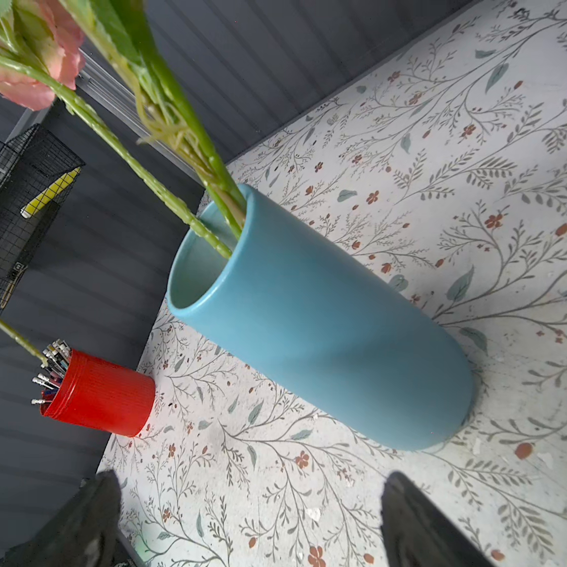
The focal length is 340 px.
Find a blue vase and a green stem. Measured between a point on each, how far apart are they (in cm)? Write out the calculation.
Blue vase: at (289, 305), depth ≈ 15.4 cm
Green stem: at (76, 104), depth ≈ 17.4 cm
Gap across the image ≈ 14.3 cm
Depth gap = 17.4 − 15.4 = 2.0 cm
Distance = √(gap across the image² + depth gap²) = √(14.3² + 2.0²) = 14.4 cm
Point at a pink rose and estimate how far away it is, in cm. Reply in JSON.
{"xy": [49, 28], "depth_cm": 17.8}
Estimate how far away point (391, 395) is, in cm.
20.0
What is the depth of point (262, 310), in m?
0.151
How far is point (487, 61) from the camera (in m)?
0.364
